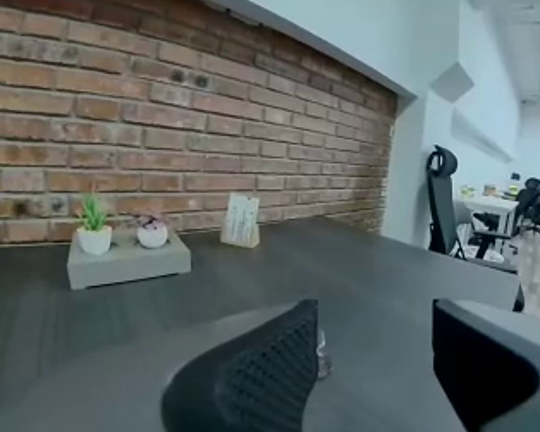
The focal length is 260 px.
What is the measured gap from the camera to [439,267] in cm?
60.7

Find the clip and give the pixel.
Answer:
(320, 346)

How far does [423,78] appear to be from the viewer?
107.5 cm

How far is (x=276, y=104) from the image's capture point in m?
0.879

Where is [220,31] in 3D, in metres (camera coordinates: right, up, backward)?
(-0.185, 0.535, -0.710)

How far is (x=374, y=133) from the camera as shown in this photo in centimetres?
120.1

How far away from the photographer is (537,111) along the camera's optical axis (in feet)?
8.483

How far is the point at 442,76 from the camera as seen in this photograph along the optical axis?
3.324 ft

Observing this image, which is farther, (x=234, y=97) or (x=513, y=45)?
(x=513, y=45)

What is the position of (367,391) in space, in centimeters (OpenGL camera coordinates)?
(10.1, -22.1, -28.1)

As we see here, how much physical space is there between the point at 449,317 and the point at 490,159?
422.0cm

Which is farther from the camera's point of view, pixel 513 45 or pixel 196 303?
pixel 513 45

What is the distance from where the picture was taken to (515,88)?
259.7 centimetres

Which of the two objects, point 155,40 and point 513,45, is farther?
point 513,45

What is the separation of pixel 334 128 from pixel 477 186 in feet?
9.012

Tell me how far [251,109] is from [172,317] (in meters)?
0.651

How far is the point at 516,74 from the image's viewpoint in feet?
8.193

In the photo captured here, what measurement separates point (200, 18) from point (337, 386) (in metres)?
0.902
